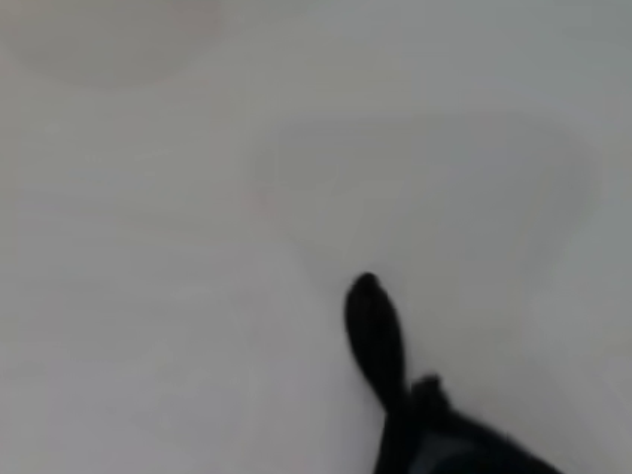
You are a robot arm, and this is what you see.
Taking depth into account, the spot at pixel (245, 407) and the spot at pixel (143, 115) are 10.0cm apart.
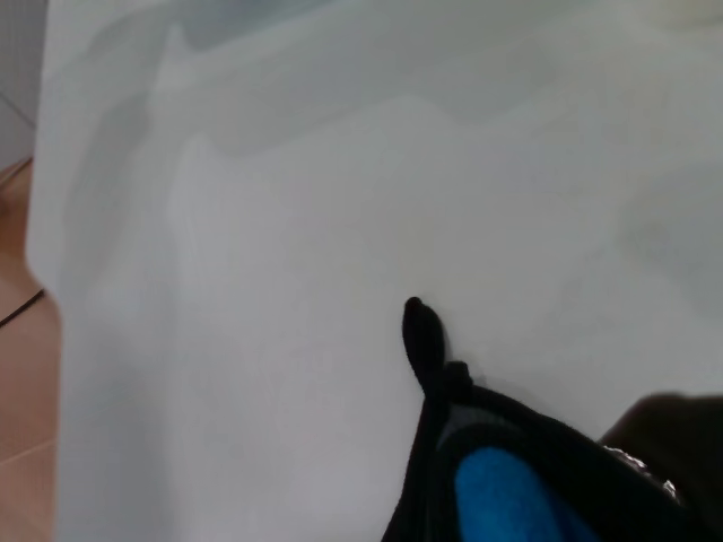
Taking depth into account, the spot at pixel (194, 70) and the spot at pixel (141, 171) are 6.4cm apart.
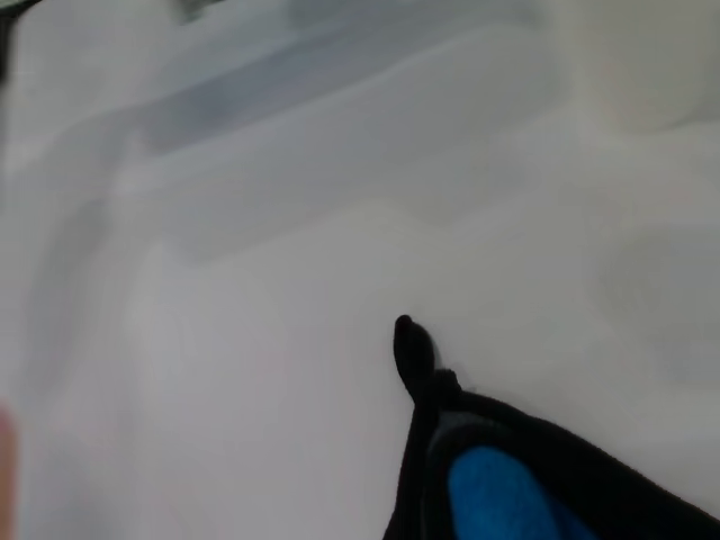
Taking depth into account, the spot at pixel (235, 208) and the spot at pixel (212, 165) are 3.5cm apart.
